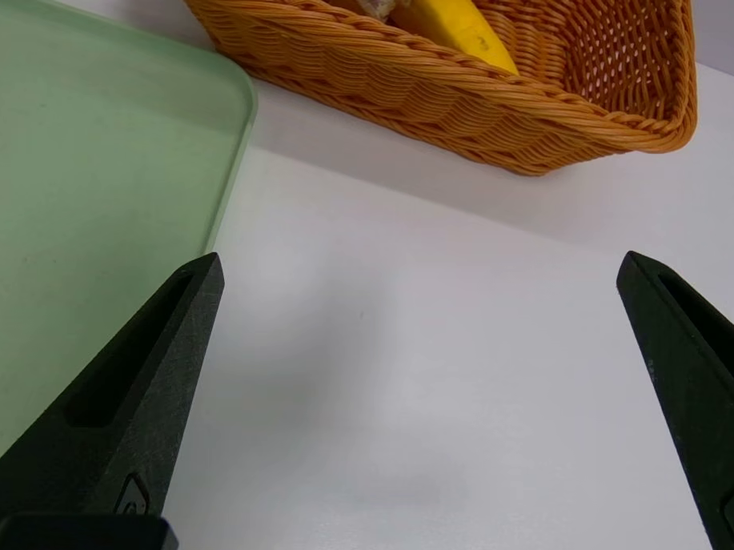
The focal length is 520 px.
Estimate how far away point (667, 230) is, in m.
0.35
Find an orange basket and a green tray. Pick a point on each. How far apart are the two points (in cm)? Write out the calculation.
Orange basket: pixel (535, 117), depth ≈ 24.9 cm
Green tray: pixel (47, 170), depth ≈ 25.5 cm
Difference across the image ≈ 24.0 cm
Depth difference = 25.5 − 24.9 = 0.6 cm
Total distance = √(difference across the image² + depth difference²) = √(24.0² + 0.6²) = 24.0 cm
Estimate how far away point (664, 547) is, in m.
0.27
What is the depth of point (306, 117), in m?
0.31
